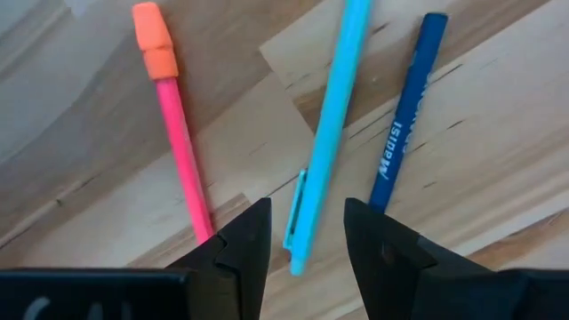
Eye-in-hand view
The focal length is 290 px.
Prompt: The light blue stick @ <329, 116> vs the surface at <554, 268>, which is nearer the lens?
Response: light blue stick @ <329, 116>

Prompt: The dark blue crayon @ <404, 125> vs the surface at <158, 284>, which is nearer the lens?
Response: surface at <158, 284>

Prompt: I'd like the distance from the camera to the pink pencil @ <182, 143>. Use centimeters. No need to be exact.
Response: 11

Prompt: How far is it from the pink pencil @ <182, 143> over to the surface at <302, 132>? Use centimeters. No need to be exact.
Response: 5

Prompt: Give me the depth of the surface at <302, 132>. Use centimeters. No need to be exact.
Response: 11

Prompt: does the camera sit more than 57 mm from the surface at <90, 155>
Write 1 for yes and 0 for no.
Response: 1

